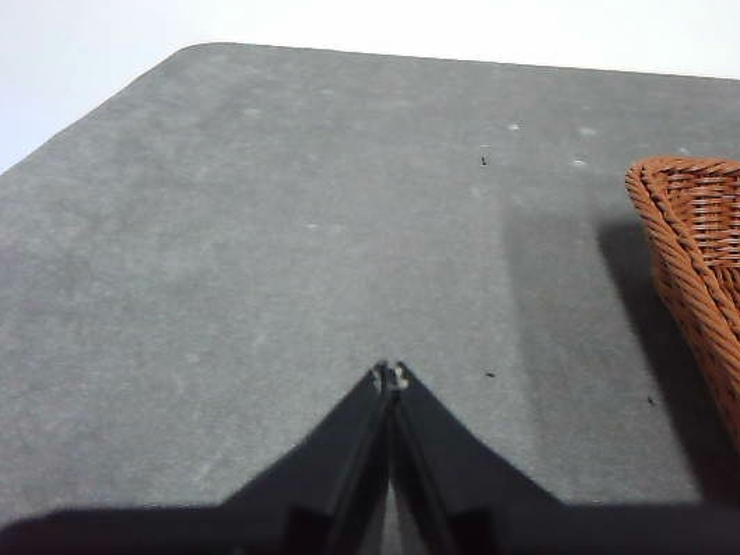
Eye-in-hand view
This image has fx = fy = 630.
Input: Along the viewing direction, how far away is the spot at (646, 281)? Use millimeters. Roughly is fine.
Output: 367
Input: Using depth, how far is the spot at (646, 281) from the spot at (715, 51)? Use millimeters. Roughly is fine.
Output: 446
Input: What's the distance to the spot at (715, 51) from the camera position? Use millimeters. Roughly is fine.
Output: 671
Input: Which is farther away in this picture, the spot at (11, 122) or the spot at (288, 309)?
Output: spot at (11, 122)
